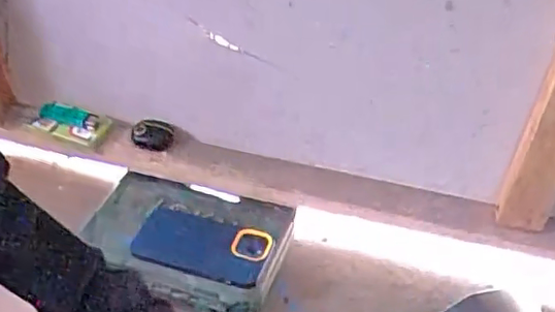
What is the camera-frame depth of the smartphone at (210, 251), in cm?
75.9
